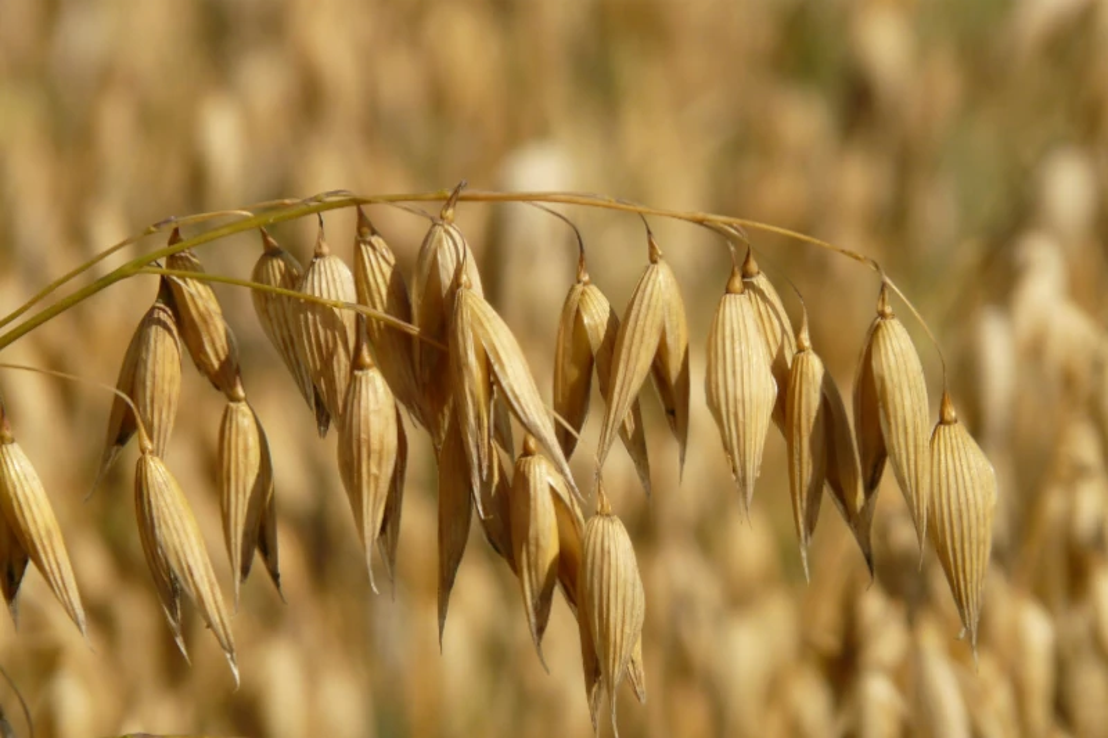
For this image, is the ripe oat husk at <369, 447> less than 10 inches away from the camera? yes
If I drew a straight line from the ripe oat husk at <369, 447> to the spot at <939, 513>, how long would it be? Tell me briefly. ~2.1 inches
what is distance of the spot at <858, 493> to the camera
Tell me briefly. 7.0 inches from the camera.
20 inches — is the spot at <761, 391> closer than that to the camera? yes
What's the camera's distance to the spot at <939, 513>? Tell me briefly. That's 6.9 inches.
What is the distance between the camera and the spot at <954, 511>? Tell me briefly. Close to 6.8 inches.
